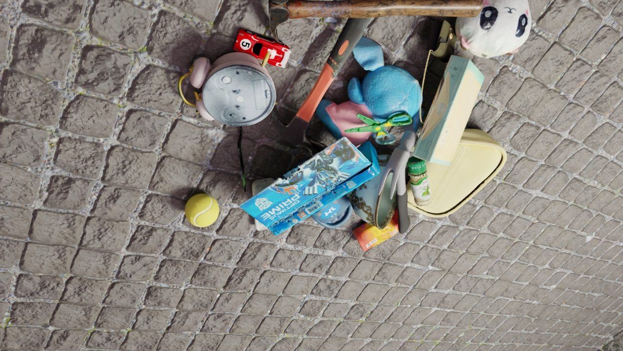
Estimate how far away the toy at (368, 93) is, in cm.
83.1
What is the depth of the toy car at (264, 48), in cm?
73.4
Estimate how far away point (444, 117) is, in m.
0.84
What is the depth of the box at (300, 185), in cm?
83.1
